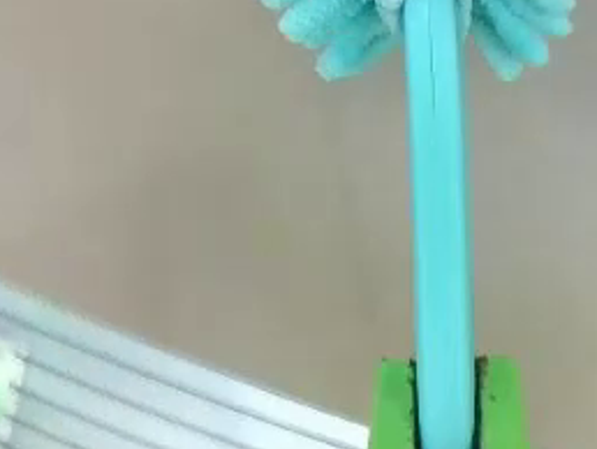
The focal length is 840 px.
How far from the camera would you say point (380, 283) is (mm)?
498 mm, roughly.
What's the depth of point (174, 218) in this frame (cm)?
That's 51.1 cm.
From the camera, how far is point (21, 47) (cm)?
Around 51.3 cm.
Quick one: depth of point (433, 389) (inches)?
The depth is 4.9 in.
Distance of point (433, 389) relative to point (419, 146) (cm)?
Close to 3.8 cm.
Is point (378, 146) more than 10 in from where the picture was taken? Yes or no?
Yes.
